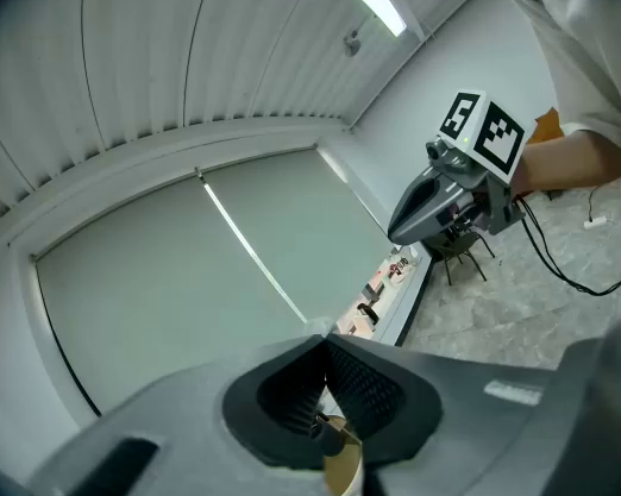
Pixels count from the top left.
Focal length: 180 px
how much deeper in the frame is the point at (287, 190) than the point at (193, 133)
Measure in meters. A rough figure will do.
0.6
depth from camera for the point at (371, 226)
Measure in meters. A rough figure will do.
2.4
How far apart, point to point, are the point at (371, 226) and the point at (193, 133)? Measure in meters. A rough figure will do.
2.3
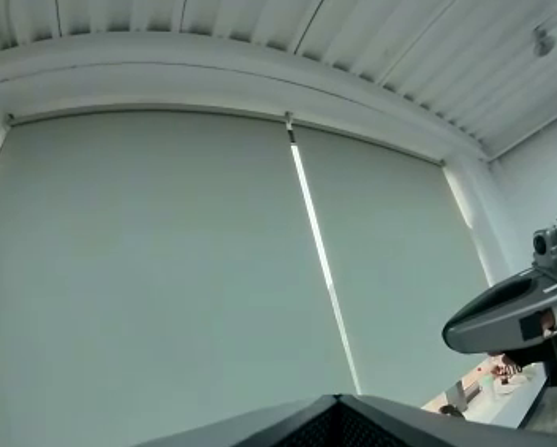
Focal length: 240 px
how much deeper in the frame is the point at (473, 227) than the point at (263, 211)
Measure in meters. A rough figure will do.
0.6
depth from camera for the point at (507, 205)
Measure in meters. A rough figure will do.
2.1
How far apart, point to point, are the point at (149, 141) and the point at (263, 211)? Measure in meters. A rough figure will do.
0.7
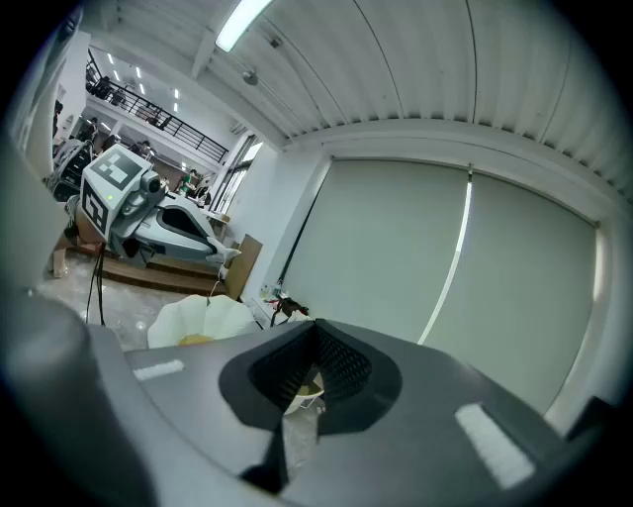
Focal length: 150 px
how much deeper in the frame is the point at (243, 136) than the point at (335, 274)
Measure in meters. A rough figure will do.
4.5
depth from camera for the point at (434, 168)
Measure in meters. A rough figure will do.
1.2
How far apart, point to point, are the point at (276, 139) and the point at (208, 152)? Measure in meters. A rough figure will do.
6.9
